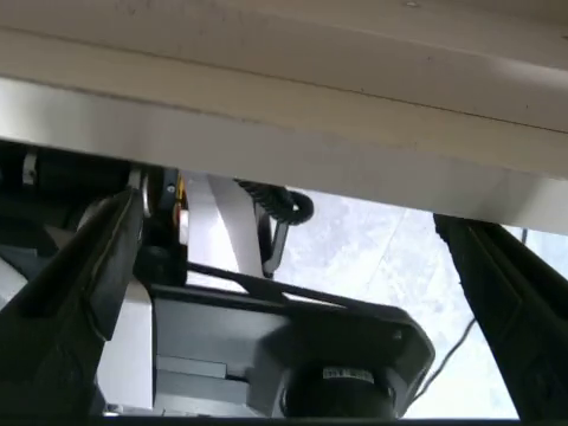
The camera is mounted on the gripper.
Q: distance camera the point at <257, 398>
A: 317 millimeters
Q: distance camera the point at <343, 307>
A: 296 millimeters
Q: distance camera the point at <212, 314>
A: 286 millimeters
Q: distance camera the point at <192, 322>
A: 289 millimeters
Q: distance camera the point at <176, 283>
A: 292 millimeters
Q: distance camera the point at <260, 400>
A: 317 millimeters
